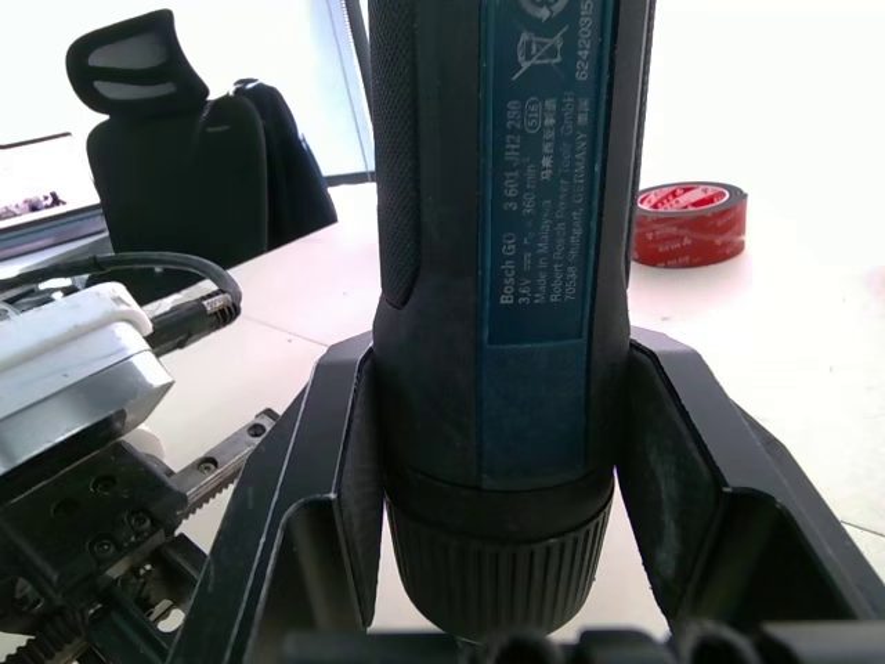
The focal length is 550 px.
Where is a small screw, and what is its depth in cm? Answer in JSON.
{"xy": [208, 466], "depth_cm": 15.5}
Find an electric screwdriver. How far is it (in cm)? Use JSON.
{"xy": [508, 103], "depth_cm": 6.0}
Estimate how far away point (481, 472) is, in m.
0.075
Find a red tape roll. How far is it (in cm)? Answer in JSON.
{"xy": [689, 222], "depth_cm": 44.9}
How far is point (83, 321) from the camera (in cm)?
9.9
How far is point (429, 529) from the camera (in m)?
0.080
